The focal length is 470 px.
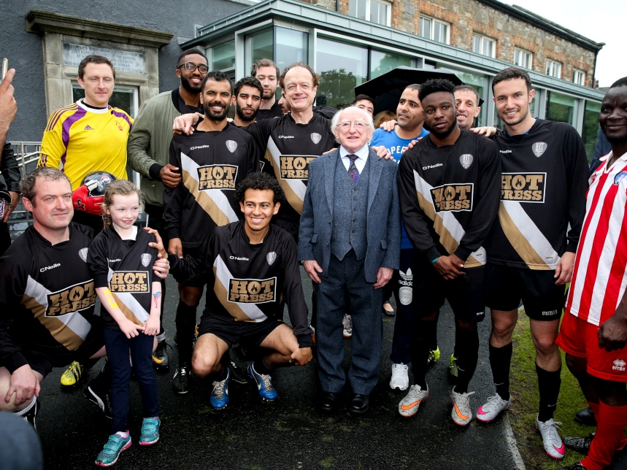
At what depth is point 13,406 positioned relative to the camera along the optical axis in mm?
2640

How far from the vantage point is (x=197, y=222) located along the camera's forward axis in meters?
3.65

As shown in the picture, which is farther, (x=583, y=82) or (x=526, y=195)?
(x=583, y=82)

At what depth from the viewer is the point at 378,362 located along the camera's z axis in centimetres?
343

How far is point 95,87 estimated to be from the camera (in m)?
3.81

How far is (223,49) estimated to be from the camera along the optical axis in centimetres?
988

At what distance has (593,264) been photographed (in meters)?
2.56

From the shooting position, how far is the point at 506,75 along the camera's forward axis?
3.08m

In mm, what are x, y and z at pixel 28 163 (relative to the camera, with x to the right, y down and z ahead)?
(-5026, -1268, 8096)

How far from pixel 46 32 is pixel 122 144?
6599 millimetres

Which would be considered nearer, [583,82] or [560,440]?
[560,440]

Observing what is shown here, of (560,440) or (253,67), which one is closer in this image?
(560,440)

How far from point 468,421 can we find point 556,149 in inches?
74.1

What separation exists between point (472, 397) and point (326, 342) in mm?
1242

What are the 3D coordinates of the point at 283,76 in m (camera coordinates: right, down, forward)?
(-0.26, -1.36, 3.99)

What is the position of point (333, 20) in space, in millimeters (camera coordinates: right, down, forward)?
(398, -4218, 9176)

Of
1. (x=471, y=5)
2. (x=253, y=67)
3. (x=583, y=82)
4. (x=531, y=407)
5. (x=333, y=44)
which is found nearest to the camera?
(x=531, y=407)

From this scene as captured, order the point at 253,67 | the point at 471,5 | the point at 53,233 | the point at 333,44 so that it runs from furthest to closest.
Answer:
1. the point at 471,5
2. the point at 333,44
3. the point at 253,67
4. the point at 53,233

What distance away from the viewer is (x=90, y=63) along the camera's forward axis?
3762mm

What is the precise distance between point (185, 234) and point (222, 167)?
608mm

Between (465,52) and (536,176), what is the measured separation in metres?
10.8

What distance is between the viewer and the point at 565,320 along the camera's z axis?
2.79m

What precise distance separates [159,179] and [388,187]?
6.15 feet
